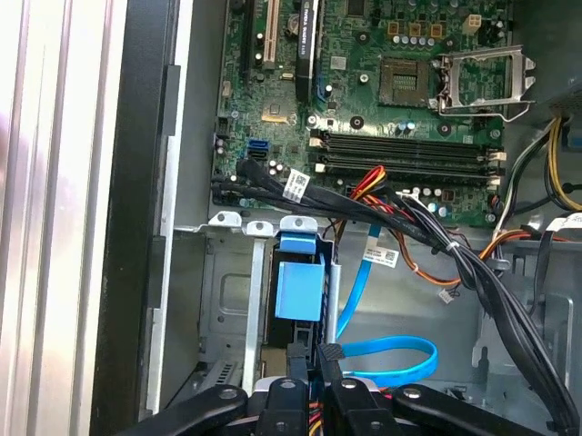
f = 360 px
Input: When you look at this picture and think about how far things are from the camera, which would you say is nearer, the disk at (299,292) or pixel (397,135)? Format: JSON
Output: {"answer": "disk at (299,292)"}
